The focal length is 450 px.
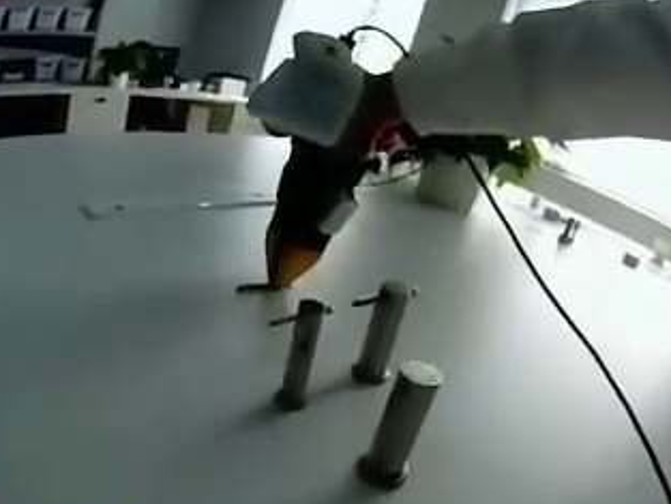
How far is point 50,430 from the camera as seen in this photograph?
0.181 metres

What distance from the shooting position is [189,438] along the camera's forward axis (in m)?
0.204

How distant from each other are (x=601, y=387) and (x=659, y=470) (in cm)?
11.6

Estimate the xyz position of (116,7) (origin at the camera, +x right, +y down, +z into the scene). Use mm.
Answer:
(-2477, -2847, 4175)

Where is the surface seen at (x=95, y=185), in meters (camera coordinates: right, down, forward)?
(-0.330, -0.103, 0.562)

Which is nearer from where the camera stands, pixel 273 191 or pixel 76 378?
pixel 76 378

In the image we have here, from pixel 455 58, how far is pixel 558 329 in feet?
1.072

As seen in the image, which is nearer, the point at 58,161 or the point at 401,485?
the point at 401,485

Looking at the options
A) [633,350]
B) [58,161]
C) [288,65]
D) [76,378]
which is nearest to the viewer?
[76,378]

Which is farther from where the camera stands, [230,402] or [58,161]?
[58,161]

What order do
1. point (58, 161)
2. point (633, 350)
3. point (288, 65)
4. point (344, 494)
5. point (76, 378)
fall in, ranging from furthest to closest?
1. point (58, 161)
2. point (633, 350)
3. point (288, 65)
4. point (76, 378)
5. point (344, 494)

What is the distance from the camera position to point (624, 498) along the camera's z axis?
0.217 metres

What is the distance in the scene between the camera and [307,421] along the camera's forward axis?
0.238 meters

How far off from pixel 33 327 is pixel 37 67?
5.098m

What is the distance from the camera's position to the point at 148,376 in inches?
9.49

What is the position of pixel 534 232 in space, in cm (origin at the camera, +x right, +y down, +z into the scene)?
(45.8, -5.7, 98.6)

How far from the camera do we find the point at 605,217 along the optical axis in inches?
85.73

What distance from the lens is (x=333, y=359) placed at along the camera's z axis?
30.4 cm

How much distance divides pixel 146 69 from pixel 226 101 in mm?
812

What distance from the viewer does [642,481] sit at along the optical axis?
0.771ft

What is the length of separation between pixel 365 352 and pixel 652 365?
1.295 ft

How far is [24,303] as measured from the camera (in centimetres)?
27.3

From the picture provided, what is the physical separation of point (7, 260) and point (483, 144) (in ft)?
2.570
